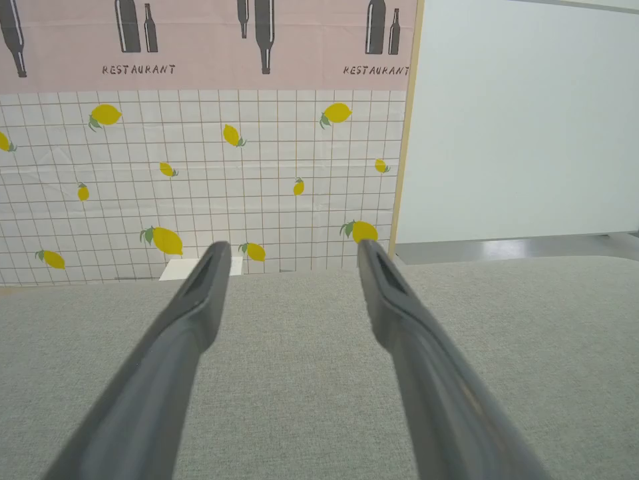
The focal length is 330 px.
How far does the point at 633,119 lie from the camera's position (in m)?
1.236

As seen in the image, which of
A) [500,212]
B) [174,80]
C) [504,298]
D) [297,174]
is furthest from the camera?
[500,212]

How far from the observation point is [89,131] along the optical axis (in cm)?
76.1

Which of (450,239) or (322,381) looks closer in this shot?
(322,381)

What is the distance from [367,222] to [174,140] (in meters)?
0.600

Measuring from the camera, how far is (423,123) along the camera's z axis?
42.77 inches

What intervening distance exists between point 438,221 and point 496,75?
50.9 cm

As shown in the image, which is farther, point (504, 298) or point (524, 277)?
point (524, 277)

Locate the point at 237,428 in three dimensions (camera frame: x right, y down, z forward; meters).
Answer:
(-0.064, 0.146, 0.249)

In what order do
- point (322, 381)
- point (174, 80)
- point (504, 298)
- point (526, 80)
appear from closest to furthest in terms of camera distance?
point (322, 381), point (504, 298), point (174, 80), point (526, 80)

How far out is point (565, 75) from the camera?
1116 mm

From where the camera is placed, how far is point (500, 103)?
3.646 ft

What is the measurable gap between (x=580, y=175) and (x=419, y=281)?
1.213 m

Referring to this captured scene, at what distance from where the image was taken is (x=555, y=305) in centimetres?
42.3

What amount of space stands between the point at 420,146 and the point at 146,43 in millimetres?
862

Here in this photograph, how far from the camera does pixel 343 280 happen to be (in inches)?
18.11

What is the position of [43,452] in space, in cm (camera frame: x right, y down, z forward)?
(-20.4, 15.9, 21.6)

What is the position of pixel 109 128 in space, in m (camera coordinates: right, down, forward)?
(-0.540, -0.289, 0.768)

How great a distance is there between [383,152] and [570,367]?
714mm

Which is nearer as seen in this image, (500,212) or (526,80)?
(526,80)

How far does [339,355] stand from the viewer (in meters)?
0.322

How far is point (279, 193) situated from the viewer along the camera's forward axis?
926mm

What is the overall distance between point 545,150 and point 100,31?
4.680 ft
